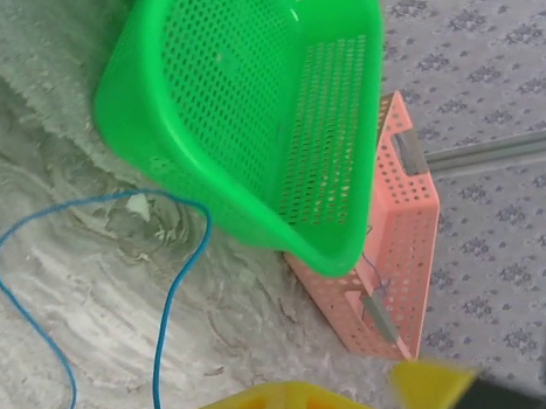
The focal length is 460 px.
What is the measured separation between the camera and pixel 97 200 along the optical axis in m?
0.304

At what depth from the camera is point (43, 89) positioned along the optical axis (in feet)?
0.936

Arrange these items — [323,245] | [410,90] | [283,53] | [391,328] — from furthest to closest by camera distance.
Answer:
[410,90]
[283,53]
[391,328]
[323,245]

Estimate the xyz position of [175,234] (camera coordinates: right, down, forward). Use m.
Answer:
(-0.075, 0.023, 0.357)

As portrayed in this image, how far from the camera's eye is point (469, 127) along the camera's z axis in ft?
2.836

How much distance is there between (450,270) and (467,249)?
0.050m

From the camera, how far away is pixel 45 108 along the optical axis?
0.284 metres

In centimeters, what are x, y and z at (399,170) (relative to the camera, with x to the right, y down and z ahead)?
(18.8, -5.1, 68.5)

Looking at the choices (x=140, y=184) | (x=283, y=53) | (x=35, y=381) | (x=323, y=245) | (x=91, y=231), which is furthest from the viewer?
(x=283, y=53)

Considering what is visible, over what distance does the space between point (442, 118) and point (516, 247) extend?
267 millimetres

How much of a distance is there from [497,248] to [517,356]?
19.6 cm

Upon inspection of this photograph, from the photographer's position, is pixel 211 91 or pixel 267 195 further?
pixel 267 195

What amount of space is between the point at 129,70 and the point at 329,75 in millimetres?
311

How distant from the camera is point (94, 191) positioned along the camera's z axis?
303mm

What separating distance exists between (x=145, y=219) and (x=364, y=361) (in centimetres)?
39.3

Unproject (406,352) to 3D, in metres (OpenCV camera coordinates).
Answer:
(0.149, 0.166, 0.501)

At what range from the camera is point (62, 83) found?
0.973ft

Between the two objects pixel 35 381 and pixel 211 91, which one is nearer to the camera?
pixel 35 381

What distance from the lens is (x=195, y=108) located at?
39.1 centimetres

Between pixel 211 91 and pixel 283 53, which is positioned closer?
pixel 211 91

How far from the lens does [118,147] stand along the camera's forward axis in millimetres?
299

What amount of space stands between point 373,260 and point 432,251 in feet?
0.268

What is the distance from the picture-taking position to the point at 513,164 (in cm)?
87.4
